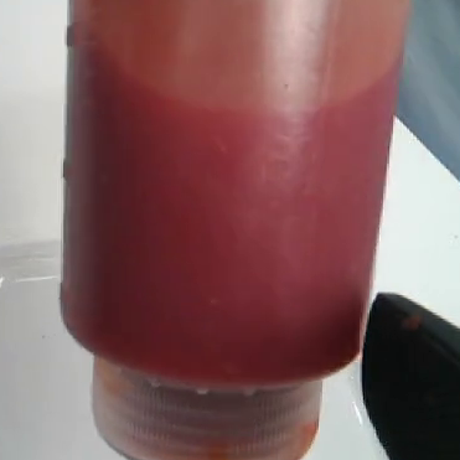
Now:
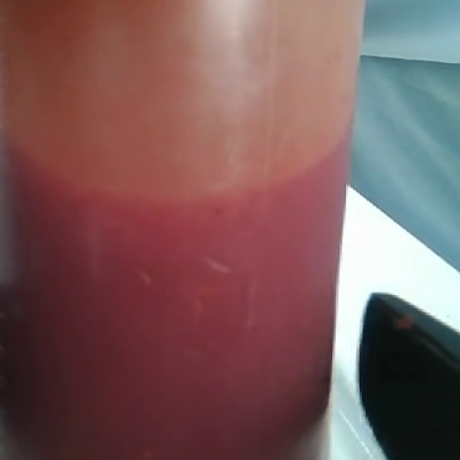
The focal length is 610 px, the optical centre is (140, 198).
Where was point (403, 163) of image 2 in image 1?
[447, 91]
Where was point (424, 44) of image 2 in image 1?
out of view
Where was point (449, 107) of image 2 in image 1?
out of view
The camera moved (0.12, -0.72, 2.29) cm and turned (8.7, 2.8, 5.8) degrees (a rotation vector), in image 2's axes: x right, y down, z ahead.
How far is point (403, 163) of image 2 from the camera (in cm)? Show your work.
Match in image 1: (447, 91)
Lens distortion: small
With the camera's turn undone = (447, 91) rotated by (-8.7, -2.8, -5.8) degrees = (398, 158)
Disparity in x = 398 - 403 = -5 px, too small to triangulate
Depth ~ 100.5 cm
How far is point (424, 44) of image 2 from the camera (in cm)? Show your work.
Match in image 1: out of view, so can't triangulate
Depth ~ 90.2 cm
